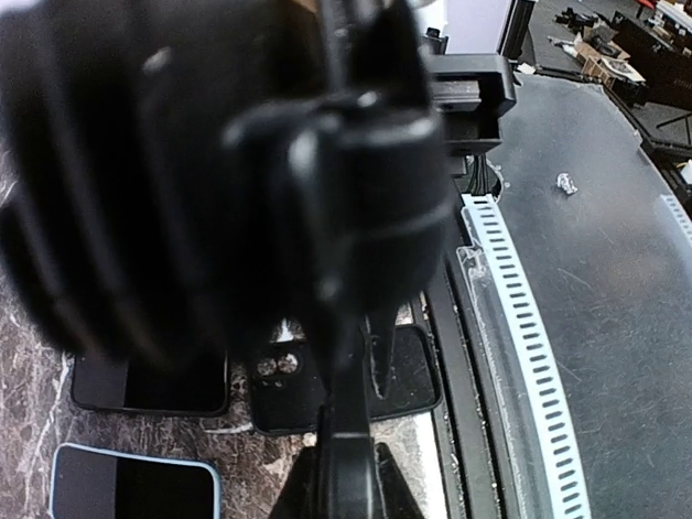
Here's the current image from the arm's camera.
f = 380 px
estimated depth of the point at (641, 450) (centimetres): 25
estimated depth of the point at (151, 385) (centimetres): 27
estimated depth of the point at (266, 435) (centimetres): 26
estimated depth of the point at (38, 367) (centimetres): 27
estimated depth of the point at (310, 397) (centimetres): 28
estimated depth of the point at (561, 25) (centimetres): 298
